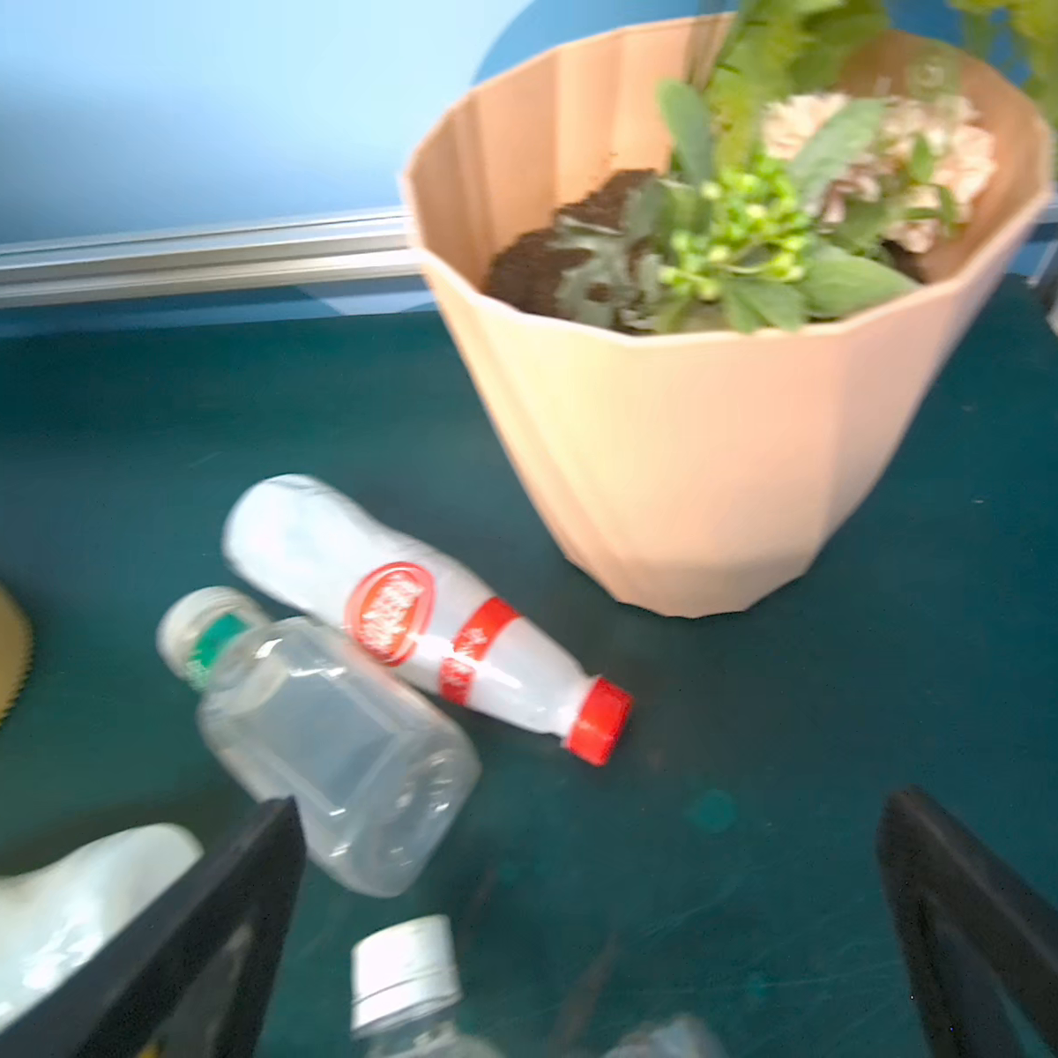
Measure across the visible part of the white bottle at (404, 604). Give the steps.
Actual size ≈ 20.2 cm
Endpoints: (238, 501), (618, 736)
Size in the image = √((618 - 238)² + (736 - 501)²) = 447 px
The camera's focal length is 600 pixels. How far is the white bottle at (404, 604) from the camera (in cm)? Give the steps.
Depth = focal length · actual size / size in the image = 600 · 20.2 / 447 = 27.1 cm
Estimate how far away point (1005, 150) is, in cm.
18.0
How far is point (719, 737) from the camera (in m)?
0.260
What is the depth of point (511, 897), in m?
0.234
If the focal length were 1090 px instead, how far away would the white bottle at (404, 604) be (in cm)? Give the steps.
Depth = focal length · actual size / size in the image = 1090 · 20.2 / 447 = 49.3 cm
